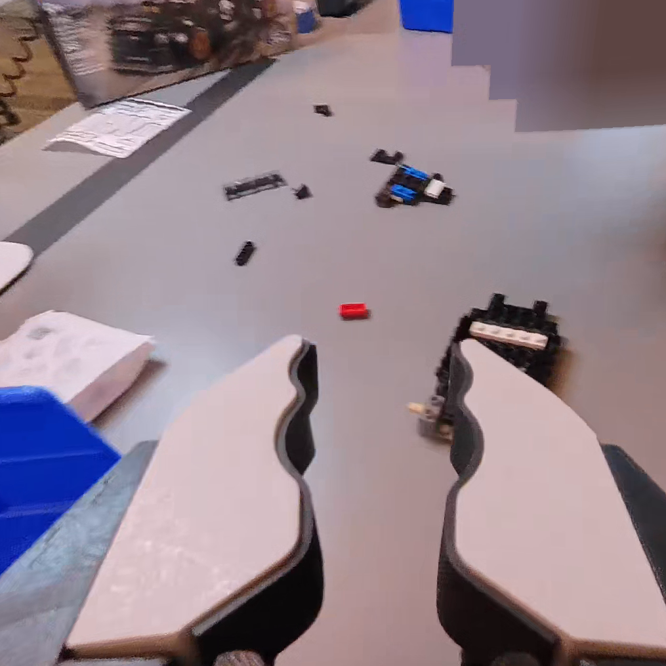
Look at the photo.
Depth reading at point [46, 333]? Give it in cm. Round it.
Roughly 34 cm.
Depth reading at point [390, 404]? Give it in cm. Round it.
Roughly 27 cm.
Depth reading at point [16, 220]? Give it in cm. Round it.
Roughly 47 cm.
Depth reading at point [18, 572]? Give it in cm. Round it.
Roughly 7 cm.
Depth reading at point [575, 531]? Give it in cm. Round it.
Roughly 7 cm.
Depth reading at point [621, 301]? Give it in cm. Round it.
Roughly 29 cm.
